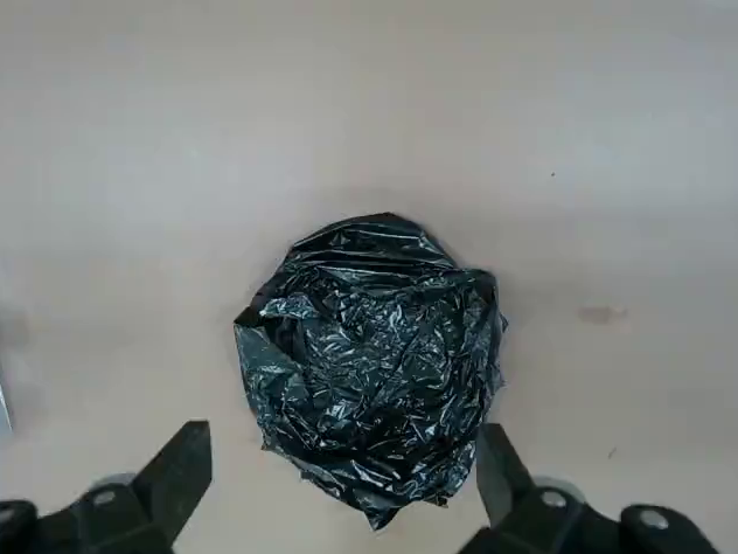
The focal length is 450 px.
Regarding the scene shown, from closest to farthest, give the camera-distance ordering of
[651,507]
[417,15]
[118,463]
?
[651,507]
[417,15]
[118,463]

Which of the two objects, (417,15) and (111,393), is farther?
(111,393)

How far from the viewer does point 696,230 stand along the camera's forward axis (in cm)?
57.4

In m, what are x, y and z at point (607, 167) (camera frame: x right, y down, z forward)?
(0.296, -0.136, 0.560)

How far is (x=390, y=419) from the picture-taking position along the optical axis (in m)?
0.610

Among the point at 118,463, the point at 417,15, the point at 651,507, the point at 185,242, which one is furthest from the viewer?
the point at 118,463

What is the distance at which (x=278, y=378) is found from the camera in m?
0.588

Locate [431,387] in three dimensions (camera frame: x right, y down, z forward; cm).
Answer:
(8.3, 14.6, 59.8)

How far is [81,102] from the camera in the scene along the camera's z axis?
0.545 m

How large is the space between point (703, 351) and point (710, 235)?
0.513ft

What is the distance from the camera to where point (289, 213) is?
568 mm

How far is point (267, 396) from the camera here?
0.593 meters

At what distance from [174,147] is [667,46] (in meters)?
0.603

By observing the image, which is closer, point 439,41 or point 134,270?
point 439,41

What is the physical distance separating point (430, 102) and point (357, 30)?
117 millimetres

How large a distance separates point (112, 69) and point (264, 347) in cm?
37.8

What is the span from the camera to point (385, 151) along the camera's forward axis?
0.555 meters

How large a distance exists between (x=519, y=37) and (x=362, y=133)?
215mm

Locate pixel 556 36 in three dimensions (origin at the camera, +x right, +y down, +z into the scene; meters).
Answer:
(0.221, -0.283, 0.533)

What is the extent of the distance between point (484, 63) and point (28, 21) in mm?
534

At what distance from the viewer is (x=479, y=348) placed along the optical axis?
56.3 cm

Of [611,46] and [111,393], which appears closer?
[611,46]

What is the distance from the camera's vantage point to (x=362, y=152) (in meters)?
0.555
